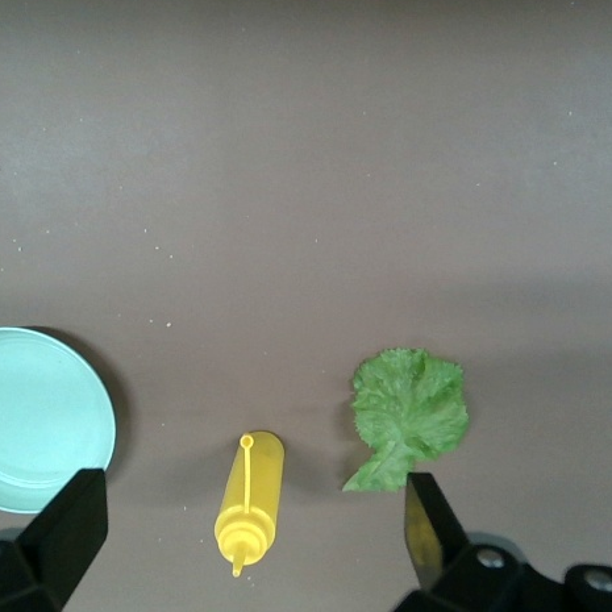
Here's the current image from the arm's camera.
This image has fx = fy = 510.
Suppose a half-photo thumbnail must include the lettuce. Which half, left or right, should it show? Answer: Right.
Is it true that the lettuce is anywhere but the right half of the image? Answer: No.
